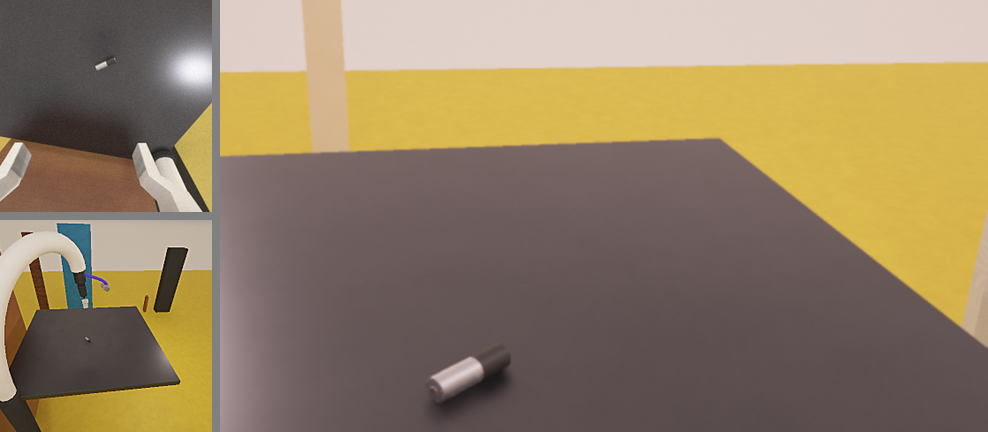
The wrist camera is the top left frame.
The z-distance from the camera to the battery located at (105, 63) is 299 millimetres.
The distance from the camera to the surface at (114, 41) is 284 millimetres.
The battery located at (105, 63) and the surface at (75, 64) sit about 80 millimetres from each other.
Seen from the camera, the surface at (75, 64) lies at a depth of 311 millimetres.
The estimated depth of the surface at (124, 36) from the camera is 279 millimetres.
The estimated depth of the surface at (186, 135) from the camera is 1758 millimetres.
A straight line from the surface at (157, 95) to the surface at (124, 36) would be 185 millimetres long.
From the viewpoint of this photo, the surface at (153, 201) is 553 millimetres away.
